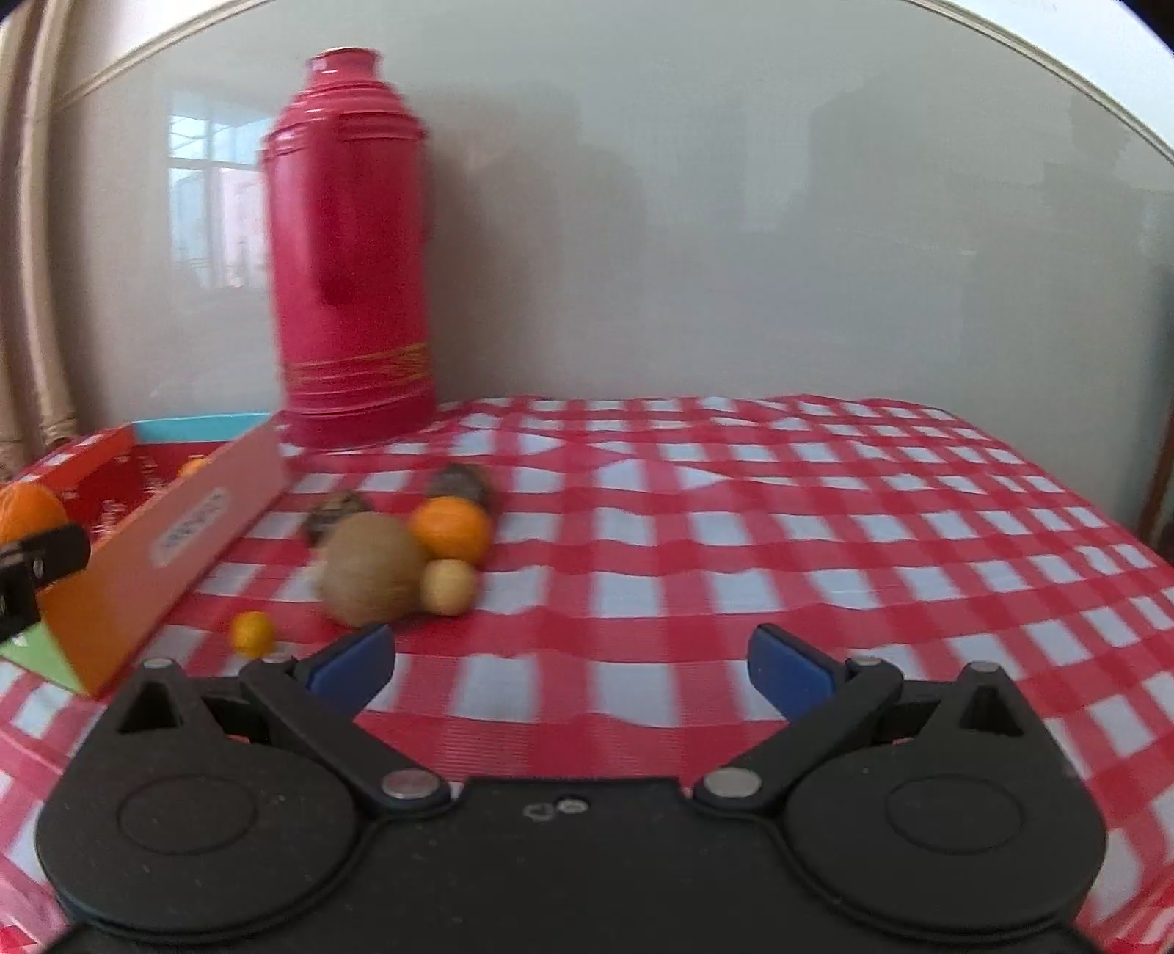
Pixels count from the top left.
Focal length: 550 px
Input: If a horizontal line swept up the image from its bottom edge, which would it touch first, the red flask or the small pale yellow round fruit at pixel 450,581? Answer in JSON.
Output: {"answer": "the small pale yellow round fruit"}
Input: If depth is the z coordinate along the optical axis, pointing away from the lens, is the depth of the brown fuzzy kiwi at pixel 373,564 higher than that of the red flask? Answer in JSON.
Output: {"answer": "no"}
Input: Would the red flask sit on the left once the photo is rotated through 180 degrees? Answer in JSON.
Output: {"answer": "no"}
